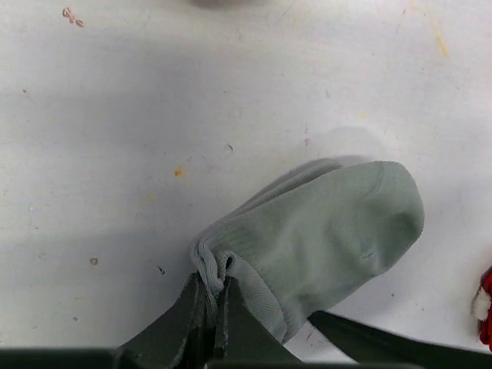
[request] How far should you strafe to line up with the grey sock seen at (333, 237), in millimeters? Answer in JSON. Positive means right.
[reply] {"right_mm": 50}
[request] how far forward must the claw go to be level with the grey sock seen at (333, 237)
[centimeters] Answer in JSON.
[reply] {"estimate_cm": 2.9}
